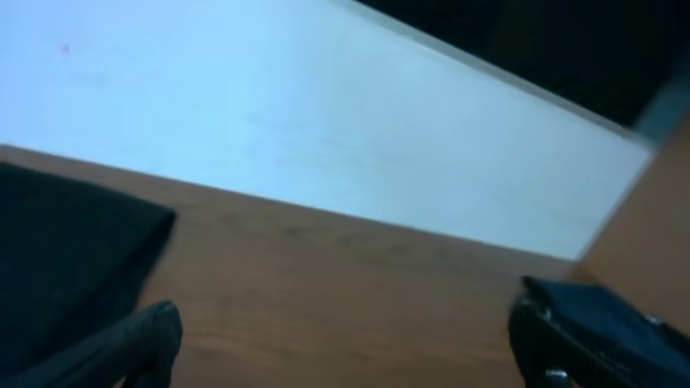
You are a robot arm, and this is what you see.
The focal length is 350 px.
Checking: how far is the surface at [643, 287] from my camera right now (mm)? 843
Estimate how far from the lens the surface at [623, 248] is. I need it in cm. 90.4
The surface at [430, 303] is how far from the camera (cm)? 56.1
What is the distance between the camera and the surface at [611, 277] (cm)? 91.4
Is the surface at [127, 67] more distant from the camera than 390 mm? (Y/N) Y
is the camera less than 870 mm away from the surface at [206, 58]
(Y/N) Y
